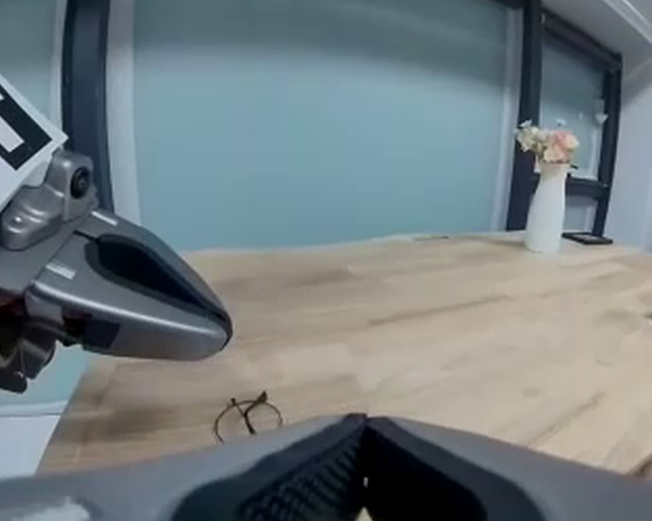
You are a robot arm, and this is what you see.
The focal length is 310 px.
Of the pair the surface at (x=578, y=98) and the surface at (x=623, y=465), the one farther out is the surface at (x=578, y=98).
The depth of the surface at (x=549, y=106) minus the depth of the surface at (x=538, y=241) comes out to 59.1cm.
The estimated distance from the surface at (x=623, y=465) to the surface at (x=538, y=241) is 67.3cm.
The distance between the lens and the surface at (x=277, y=92) is 97.9cm.
Straight-line distance, the surface at (x=549, y=106) to the surface at (x=277, y=92): 136.5cm.
Along the camera's viewing axis, the surface at (x=451, y=343) is 34.9cm out.
The camera sees the surface at (x=630, y=86) at a depth of 123.7cm.
